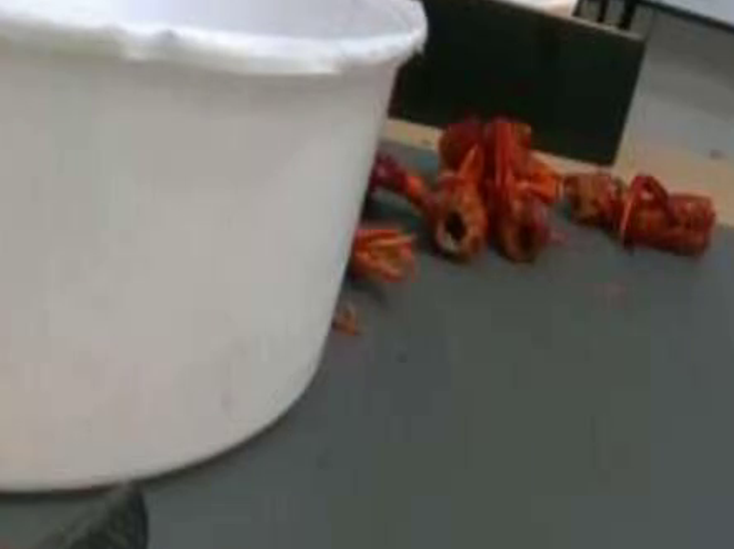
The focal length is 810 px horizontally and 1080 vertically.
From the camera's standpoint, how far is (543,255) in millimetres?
428

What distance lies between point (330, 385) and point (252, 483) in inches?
2.21

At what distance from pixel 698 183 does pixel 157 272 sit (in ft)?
1.941

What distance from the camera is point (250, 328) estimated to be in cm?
21.3

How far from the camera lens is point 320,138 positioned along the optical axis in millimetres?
202

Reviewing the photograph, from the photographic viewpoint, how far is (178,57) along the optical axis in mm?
161

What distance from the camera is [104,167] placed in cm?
17.0

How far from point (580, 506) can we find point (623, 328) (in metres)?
0.140

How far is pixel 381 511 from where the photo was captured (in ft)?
0.735

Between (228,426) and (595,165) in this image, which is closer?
(228,426)

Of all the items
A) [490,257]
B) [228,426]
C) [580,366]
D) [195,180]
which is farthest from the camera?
[490,257]

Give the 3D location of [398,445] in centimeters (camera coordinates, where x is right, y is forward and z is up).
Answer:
(1.0, 25.4, -4.1)

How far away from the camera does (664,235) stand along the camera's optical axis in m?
0.479

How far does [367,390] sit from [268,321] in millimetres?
67

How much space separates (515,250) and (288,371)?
0.664 ft

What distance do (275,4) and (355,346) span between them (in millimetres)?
109

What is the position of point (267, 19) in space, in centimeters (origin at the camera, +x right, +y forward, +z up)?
(-3.9, 33.3, 7.4)

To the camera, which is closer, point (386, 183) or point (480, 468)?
point (480, 468)

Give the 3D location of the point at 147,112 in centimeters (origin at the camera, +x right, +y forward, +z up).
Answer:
(-4.3, 16.7, 2.4)

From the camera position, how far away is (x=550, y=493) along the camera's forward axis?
0.248 meters

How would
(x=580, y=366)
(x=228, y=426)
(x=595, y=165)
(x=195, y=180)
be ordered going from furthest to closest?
(x=595, y=165) > (x=580, y=366) > (x=228, y=426) > (x=195, y=180)

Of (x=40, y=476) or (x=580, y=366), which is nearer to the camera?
(x=40, y=476)

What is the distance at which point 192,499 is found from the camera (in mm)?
212
